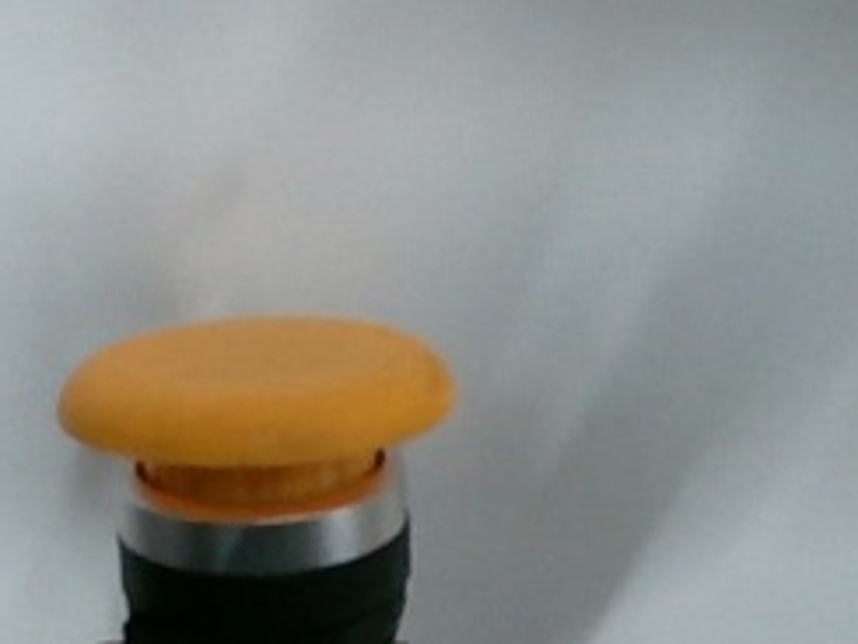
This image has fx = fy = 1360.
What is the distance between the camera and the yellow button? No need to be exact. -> 134mm
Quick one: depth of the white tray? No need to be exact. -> 175mm
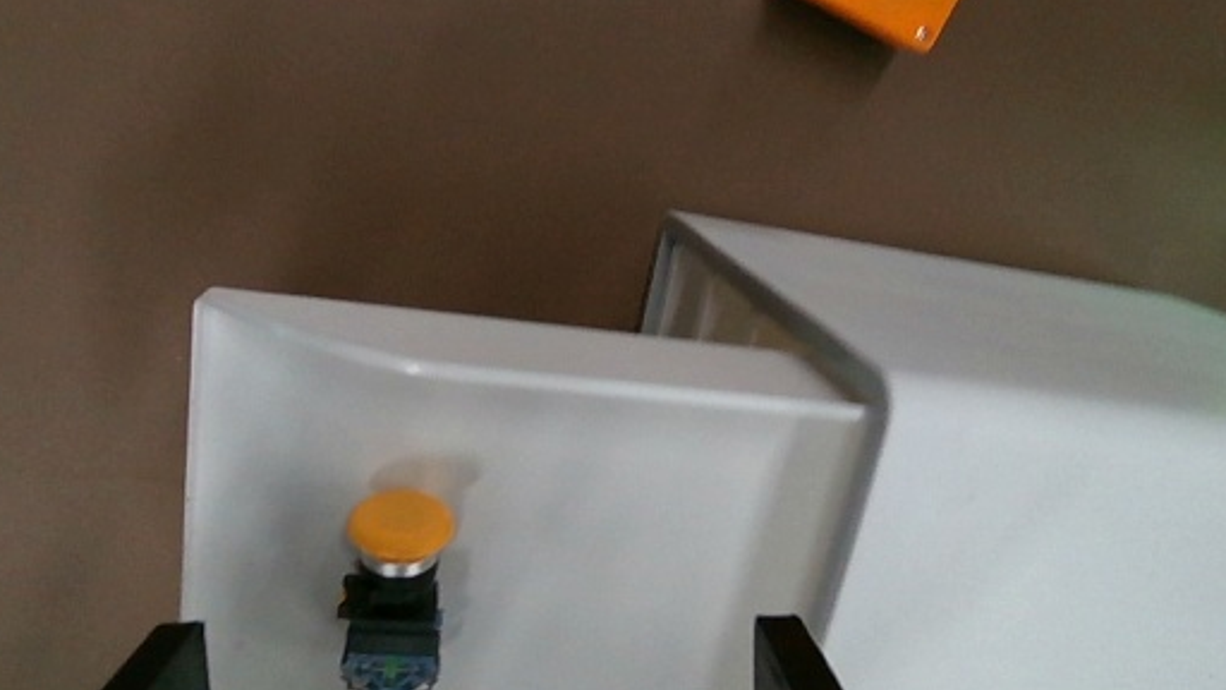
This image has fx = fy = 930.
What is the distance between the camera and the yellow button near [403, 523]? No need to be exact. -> 318mm
